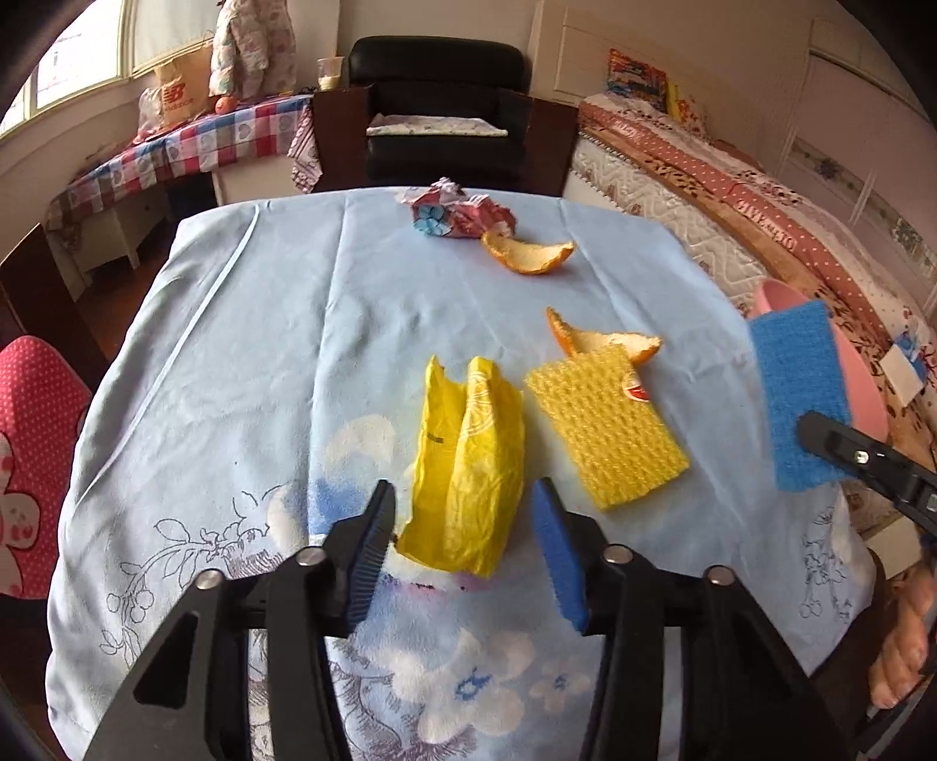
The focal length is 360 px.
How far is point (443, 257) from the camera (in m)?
0.26
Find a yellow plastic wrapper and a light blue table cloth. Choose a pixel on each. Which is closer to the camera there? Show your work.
Yellow plastic wrapper: at (469, 455), depth ≈ 12.9 cm
Light blue table cloth: at (255, 403), depth ≈ 16.2 cm
Compare the depths: 12.9 < 16.2
Closer to the camera: yellow plastic wrapper
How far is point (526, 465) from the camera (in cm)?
16.0
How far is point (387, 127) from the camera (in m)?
0.93
